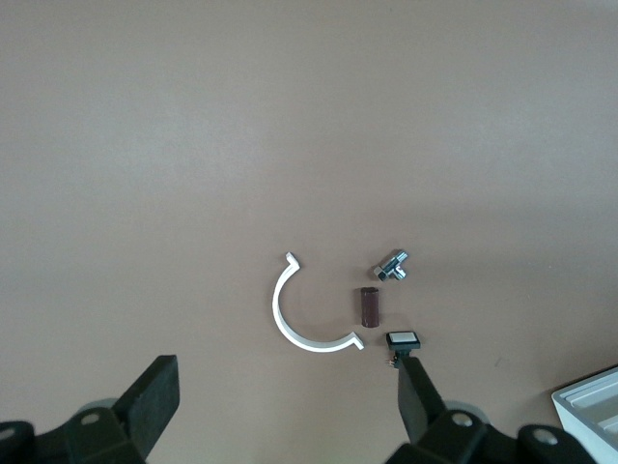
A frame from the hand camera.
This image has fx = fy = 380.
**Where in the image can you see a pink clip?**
No pink clip in view.

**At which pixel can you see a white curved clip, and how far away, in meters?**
(291, 336), 0.619 m

